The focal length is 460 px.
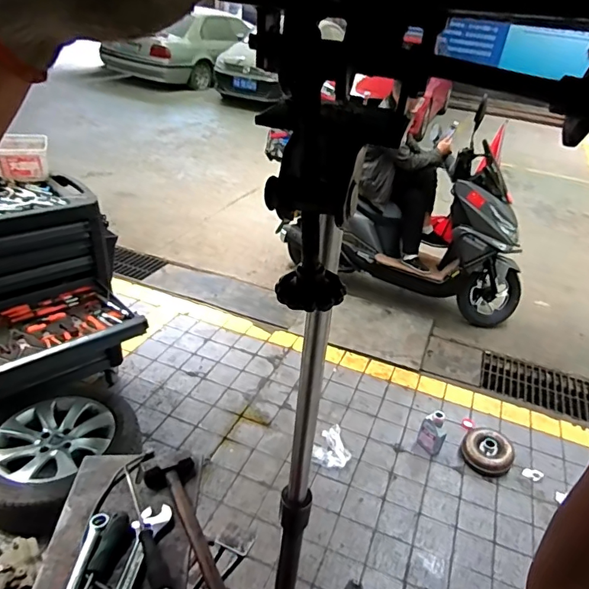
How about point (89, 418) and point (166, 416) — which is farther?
point (166, 416)

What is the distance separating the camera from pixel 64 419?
187.3 centimetres

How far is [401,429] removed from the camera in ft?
7.305

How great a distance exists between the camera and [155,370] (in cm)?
245.0

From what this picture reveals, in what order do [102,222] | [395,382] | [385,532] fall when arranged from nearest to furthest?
[385,532], [102,222], [395,382]

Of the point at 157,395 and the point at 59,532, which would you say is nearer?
the point at 59,532

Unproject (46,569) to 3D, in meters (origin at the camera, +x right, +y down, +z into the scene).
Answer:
(-0.414, 0.460, 0.749)

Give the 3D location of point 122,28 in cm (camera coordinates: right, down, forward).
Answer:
(-6.8, -10.4, 19.4)

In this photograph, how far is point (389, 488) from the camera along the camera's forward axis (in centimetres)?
191.3

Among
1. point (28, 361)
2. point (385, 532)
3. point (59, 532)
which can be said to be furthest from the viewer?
point (385, 532)

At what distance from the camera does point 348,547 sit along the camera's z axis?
1675 millimetres

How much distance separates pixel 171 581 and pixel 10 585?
2.576ft

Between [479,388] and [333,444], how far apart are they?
3.376 feet

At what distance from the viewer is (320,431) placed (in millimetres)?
2133

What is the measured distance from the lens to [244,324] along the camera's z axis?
2.872 metres

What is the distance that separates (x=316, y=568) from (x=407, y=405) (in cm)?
101.0

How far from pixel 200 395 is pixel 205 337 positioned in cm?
49.1

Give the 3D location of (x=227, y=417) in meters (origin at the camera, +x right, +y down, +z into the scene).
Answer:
(-0.325, 0.603, 2.205)

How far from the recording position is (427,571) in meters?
1.587

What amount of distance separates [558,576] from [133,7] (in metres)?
0.343

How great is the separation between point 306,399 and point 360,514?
147.5cm

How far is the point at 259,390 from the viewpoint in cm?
236.0

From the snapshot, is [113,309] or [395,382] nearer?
[113,309]
